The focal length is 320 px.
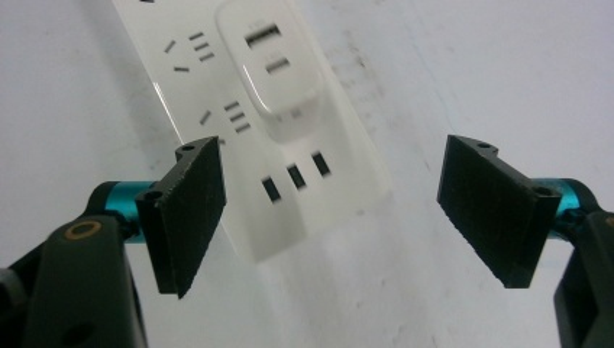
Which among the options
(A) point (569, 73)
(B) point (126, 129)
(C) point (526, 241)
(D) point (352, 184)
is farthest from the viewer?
(A) point (569, 73)

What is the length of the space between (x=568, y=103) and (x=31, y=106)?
334 mm

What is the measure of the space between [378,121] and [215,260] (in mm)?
128

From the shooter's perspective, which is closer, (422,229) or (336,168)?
(336,168)

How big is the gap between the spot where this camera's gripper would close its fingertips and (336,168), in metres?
0.05

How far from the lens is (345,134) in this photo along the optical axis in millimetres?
162

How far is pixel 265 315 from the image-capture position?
6.96 inches

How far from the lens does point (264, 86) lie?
162mm

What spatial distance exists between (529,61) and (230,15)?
194mm

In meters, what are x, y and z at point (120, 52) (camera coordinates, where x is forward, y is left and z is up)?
(0.188, 0.112, 0.073)

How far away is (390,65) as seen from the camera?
0.20m

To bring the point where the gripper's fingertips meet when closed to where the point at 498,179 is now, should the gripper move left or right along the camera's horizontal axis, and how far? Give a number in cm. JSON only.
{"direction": "right", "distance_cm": 4.1}

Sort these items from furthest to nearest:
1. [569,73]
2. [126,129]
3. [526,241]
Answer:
[569,73] → [126,129] → [526,241]

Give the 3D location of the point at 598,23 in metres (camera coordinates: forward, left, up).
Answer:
(0.217, -0.201, 0.103)

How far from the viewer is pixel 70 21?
0.19m

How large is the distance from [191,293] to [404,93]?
0.17 metres

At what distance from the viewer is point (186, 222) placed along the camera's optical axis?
8.3 centimetres

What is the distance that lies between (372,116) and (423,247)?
85mm

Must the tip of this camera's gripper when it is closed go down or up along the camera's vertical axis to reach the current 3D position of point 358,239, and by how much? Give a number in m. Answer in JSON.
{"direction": "down", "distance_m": 0.033}

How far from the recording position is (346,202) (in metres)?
0.16

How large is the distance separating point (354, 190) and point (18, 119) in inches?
7.65

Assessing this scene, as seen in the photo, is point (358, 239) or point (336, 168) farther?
point (358, 239)

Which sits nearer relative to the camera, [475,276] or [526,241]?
[526,241]

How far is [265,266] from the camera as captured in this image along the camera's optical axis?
0.591 ft

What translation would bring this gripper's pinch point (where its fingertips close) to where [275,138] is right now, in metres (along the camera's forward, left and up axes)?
(0.047, 0.024, 0.024)

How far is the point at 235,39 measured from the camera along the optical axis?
16.4cm

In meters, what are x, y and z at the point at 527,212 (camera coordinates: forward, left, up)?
(0.071, -0.051, -0.009)
